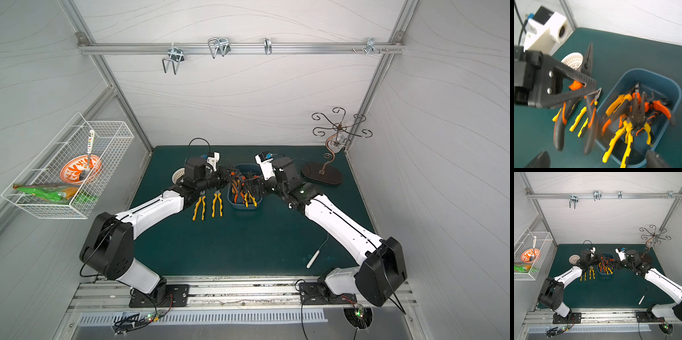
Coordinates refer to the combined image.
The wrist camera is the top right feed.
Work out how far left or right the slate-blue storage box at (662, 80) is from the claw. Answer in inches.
Close to 7.3 inches right.

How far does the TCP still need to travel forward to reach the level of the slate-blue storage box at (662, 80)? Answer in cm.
About 23.7 centimetres, forward only.

